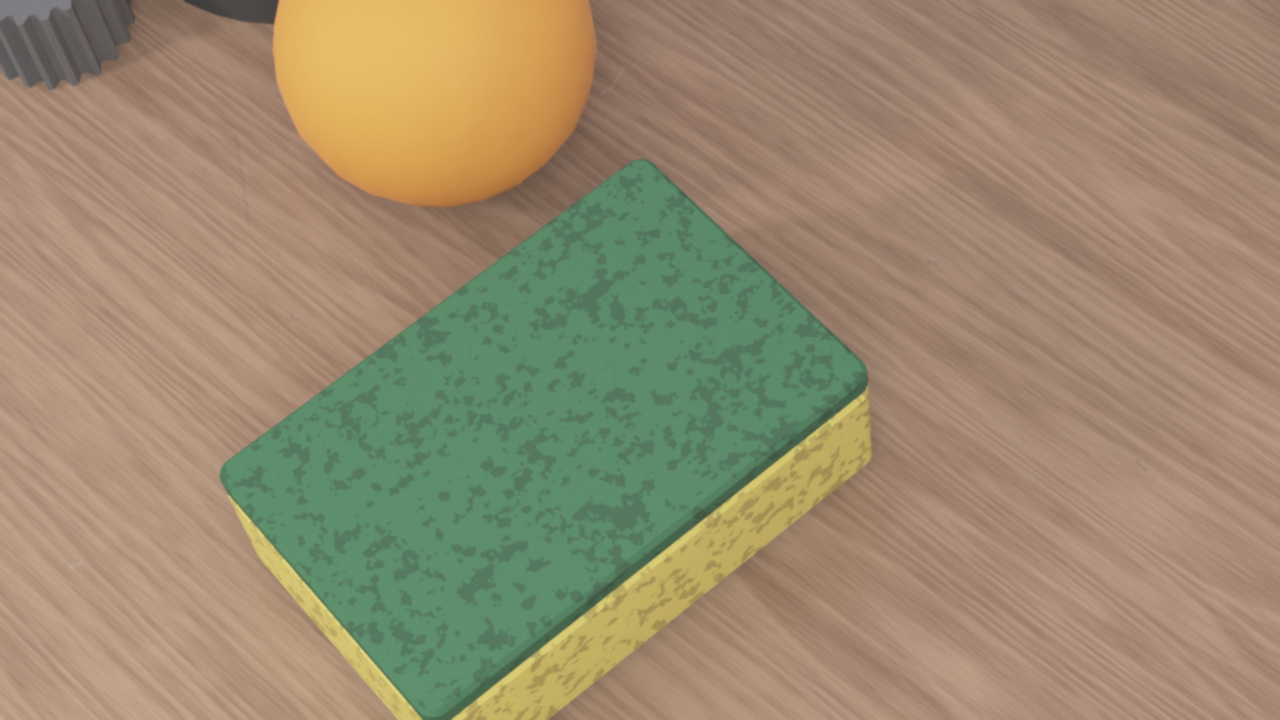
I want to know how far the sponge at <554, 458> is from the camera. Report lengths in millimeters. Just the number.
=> 502
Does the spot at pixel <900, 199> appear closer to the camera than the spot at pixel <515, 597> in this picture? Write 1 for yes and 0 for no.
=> 0
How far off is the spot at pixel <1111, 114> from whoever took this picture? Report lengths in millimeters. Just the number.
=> 571
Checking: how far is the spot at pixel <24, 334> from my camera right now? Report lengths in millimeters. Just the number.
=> 570
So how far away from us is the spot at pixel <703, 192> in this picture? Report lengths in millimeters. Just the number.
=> 571
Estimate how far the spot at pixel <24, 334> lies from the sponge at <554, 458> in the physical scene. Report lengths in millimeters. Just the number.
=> 136
